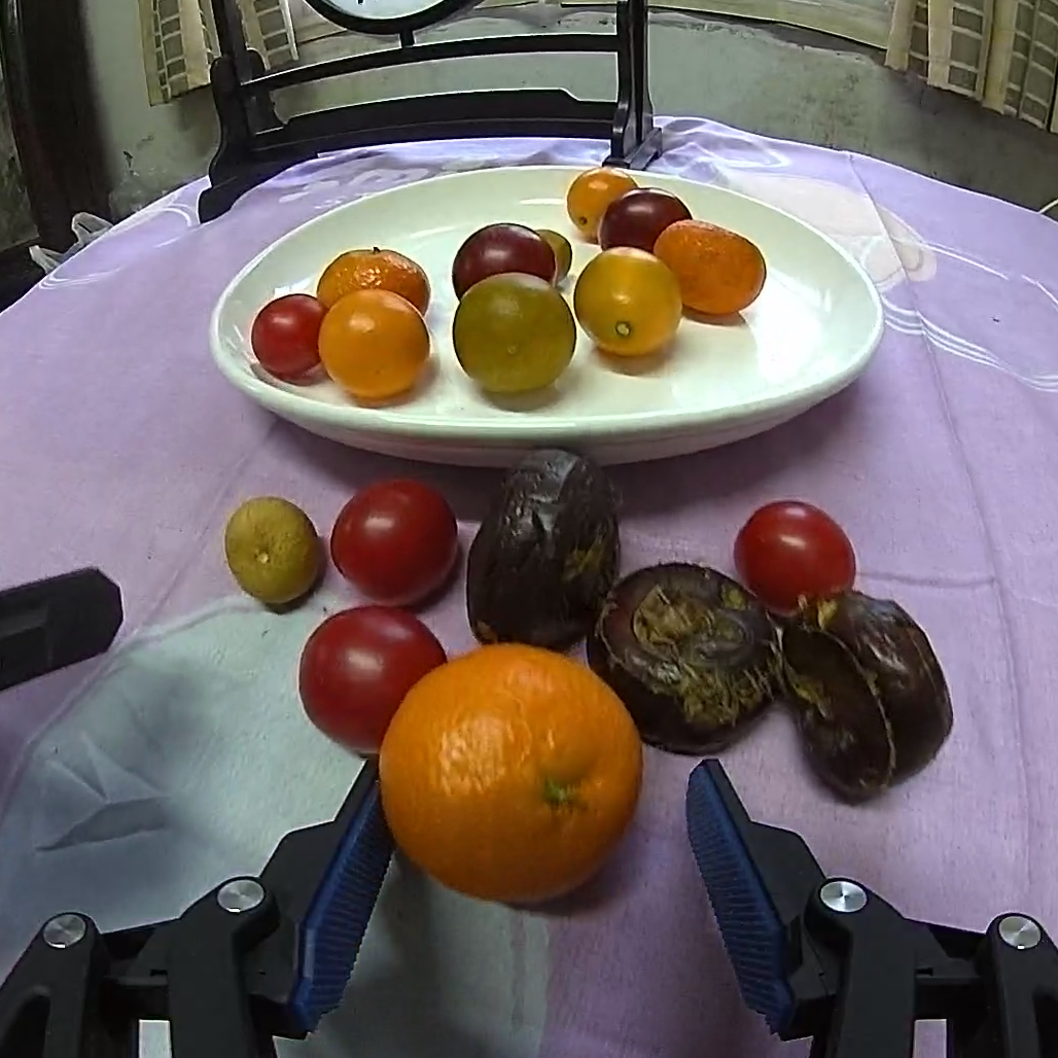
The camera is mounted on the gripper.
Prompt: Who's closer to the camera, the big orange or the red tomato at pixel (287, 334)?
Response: That's the big orange.

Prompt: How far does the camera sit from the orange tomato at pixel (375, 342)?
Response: 6.9 inches from the camera.

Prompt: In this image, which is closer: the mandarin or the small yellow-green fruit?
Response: It's the small yellow-green fruit.

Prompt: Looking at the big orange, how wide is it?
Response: Something like 1.7 inches.

